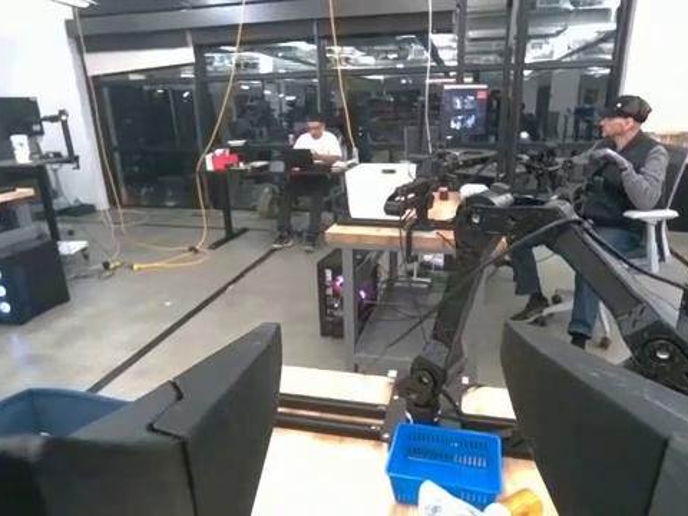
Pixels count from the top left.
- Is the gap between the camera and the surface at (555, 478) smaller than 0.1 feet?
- No.
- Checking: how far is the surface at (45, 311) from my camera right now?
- 11.1 feet.
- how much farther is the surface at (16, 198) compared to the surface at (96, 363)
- 2.3 feet.
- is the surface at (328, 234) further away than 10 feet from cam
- No.
